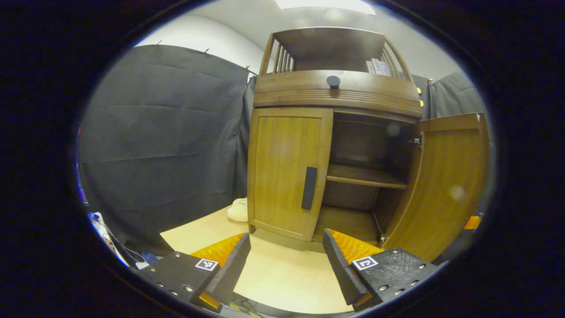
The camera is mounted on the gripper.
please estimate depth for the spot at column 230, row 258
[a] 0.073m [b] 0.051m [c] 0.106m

a

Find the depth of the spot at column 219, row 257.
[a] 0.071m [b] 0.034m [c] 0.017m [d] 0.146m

a

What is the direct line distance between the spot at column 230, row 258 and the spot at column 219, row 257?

0.009m

